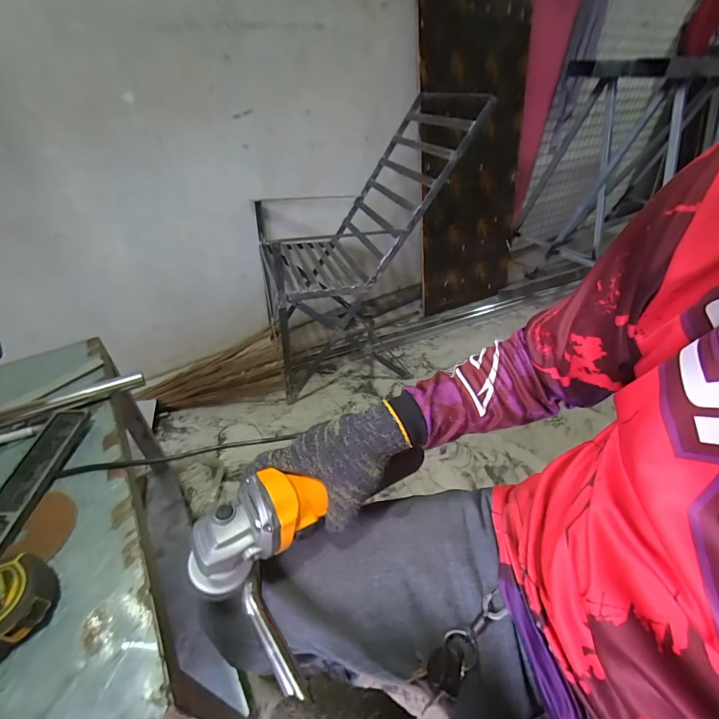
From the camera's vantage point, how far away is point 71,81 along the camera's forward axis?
0.836m

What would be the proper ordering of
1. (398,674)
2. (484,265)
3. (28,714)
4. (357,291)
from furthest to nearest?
(484,265) → (357,291) → (398,674) → (28,714)

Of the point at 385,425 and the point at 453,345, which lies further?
the point at 453,345

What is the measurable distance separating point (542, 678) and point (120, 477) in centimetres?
47.4

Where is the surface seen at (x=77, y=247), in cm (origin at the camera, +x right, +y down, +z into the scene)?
(-82.9, -33.1, 105.3)

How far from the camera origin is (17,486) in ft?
1.366

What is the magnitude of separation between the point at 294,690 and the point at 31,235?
1247 mm

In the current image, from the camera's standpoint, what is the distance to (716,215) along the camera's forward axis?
0.194 meters

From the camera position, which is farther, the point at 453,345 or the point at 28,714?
the point at 453,345

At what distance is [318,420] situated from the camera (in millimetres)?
1221

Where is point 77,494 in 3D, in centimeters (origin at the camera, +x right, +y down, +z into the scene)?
(-33.3, 15.9, 42.3)

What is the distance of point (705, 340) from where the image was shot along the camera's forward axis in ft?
0.625

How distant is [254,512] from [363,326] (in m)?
1.339

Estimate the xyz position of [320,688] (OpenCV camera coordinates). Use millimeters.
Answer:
(-31, 264, 288)

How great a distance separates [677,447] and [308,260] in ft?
3.999

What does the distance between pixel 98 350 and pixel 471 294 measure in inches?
61.09

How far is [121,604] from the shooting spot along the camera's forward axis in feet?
1.105

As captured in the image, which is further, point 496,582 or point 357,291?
point 357,291

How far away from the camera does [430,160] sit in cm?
139.5

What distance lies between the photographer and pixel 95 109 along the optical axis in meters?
0.891

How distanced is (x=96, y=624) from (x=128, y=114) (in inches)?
44.41

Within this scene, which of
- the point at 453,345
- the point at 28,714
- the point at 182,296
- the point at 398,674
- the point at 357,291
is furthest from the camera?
the point at 453,345

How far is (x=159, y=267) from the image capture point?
119.8 centimetres
